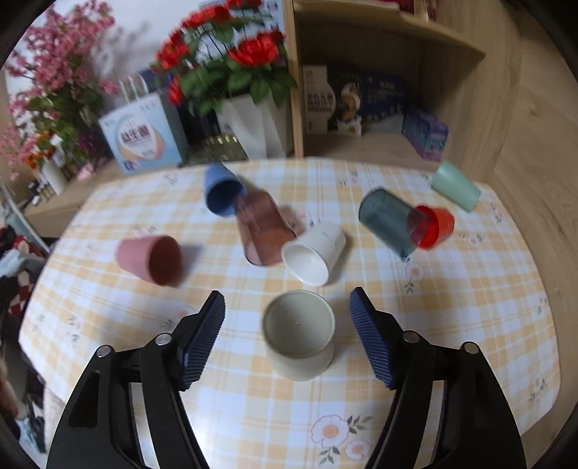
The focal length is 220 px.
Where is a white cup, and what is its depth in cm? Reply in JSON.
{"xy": [324, 249], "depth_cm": 25.2}
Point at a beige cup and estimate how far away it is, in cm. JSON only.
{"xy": [298, 323], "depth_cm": 15.2}
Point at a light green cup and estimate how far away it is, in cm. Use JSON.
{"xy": [450, 181], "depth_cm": 34.3}
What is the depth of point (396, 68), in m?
0.515
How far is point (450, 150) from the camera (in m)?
0.451
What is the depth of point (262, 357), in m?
0.228
